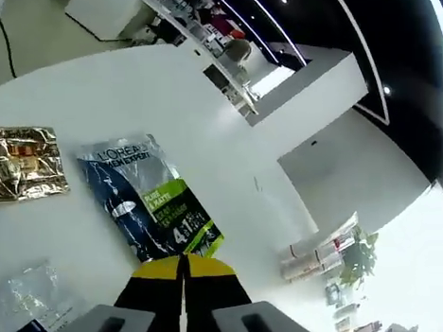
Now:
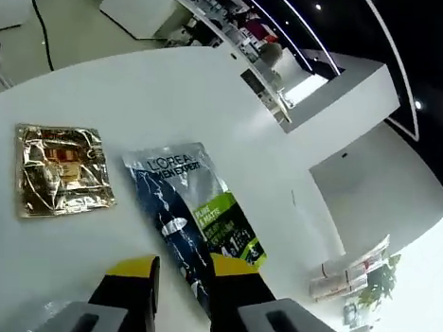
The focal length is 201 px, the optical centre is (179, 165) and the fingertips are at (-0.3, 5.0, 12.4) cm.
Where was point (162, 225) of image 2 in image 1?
[112, 208]
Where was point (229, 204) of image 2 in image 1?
[181, 190]
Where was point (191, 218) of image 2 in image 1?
[140, 202]
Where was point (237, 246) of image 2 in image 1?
[190, 228]
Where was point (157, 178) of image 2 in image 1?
[107, 167]
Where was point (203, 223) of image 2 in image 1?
[153, 206]
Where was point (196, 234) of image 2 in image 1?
[146, 215]
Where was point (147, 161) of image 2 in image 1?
[97, 152]
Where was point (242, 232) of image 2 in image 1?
[196, 215]
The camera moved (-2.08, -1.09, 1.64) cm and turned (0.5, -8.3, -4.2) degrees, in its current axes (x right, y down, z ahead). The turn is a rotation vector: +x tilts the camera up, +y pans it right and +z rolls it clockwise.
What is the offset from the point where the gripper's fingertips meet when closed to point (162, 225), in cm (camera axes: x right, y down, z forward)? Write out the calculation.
Same point in image 1: (112, 208)
Lens distortion: too large to triangulate
Estimated depth ≈ 13.8 cm
Right of the camera ≈ -1.2 cm
Down from the camera ≈ 4.3 cm
From the fingertips = (right, down, depth) - fingertips = (-1.2, 4.3, 13.8) - (-0.3, 5.0, 12.4) = (-0.9, -0.7, 1.4) cm
Between the fingers? maybe
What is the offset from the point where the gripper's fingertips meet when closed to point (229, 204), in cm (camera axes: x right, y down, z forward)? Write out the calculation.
Same point in image 1: (181, 190)
Lens distortion: too large to triangulate
Estimated depth ≈ 20.4 cm
Right of the camera ≈ 5.3 cm
Down from the camera ≈ 4.2 cm
From the fingertips = (right, down, depth) - fingertips = (5.3, 4.2, 20.4) - (-0.3, 5.0, 12.4) = (5.6, -0.8, 8.0) cm
Between the fingers? no
